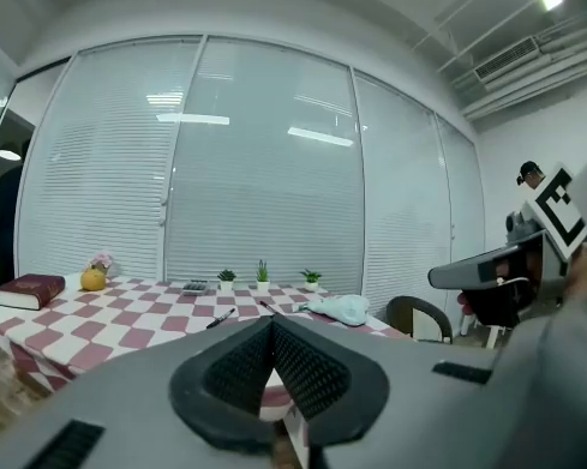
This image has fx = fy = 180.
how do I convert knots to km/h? Multiply the speed in knots by 1.852 to get km/h.
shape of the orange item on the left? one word Round
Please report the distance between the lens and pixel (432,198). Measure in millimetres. around 1342 mm
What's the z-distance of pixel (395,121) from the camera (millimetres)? around 1223 mm
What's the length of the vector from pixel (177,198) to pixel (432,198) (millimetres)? around 1829 mm
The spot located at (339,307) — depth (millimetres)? around 508 mm
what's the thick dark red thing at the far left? A hardcover book
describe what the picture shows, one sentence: A gripper's view of a table with a red and white checkered cloth holding a book, small potted plants, pens and a light blue cloth-like item, in front of tall glass panels with blinds.
